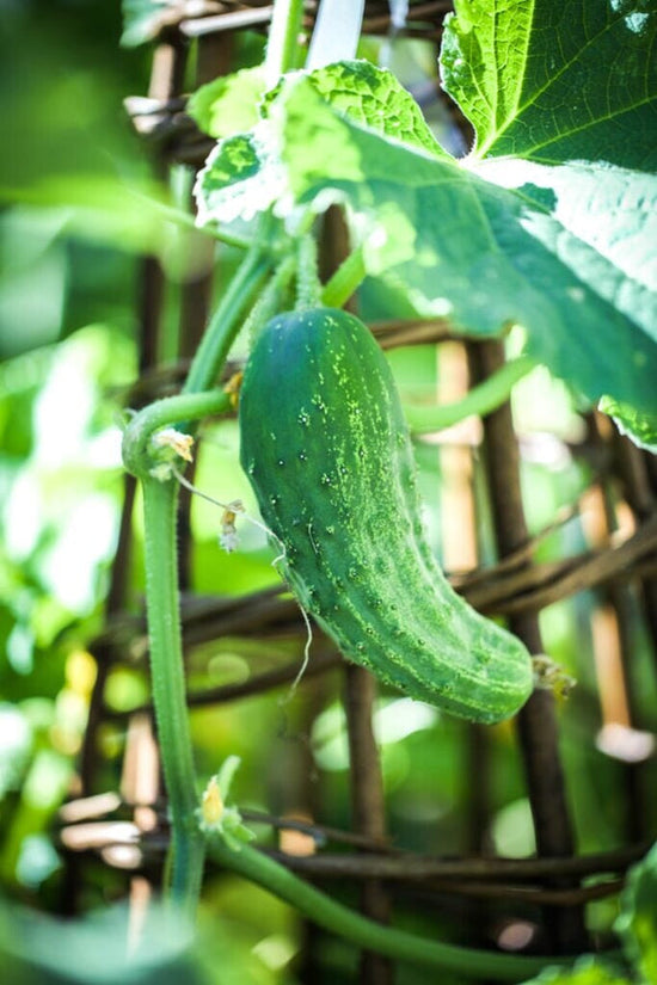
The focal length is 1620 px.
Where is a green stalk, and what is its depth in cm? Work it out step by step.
Location: (170, 634)
Edges: (159, 401), (191, 913)
Apparent span = √((191 - 159)² + (913 - 401)²) = 513 px
Physical span ≈ 13.0 cm
Distance = focal length · physical span / apparent span = 1620 · 13.0 / 513 = 41.1 cm
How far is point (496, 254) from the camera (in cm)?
35.4
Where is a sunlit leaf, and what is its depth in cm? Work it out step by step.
Location: (228, 103)
Edges: (197, 124), (264, 78)
Apparent span = √((264 - 197)² + (124 - 78)²) = 81 px
Physical span ≈ 2.3 cm
Distance = focal length · physical span / apparent span = 1620 · 2.3 / 81 = 46.0 cm
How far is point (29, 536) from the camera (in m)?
0.597
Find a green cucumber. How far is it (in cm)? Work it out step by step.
Location: (364, 516)
Edges: (268, 326), (472, 720)
Apparent span = √((472 - 268)² + (720 - 326)²) = 444 px
Physical span ≈ 10.5 cm
Distance = focal length · physical span / apparent span = 1620 · 10.5 / 444 = 38.3 cm
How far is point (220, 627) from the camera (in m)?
0.461
